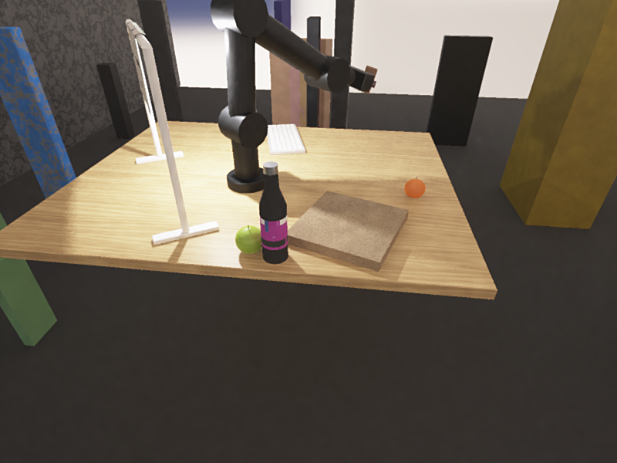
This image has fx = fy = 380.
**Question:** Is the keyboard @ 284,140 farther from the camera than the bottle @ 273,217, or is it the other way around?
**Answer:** The keyboard

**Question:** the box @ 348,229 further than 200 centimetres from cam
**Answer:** No

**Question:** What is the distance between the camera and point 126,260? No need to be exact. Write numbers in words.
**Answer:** Eighty-seven centimetres

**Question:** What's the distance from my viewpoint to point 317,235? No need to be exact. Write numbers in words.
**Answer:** Ninety centimetres

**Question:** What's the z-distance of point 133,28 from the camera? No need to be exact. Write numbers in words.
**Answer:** Eighty-seven centimetres

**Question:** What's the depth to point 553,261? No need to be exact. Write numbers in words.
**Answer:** Two hundred seven centimetres

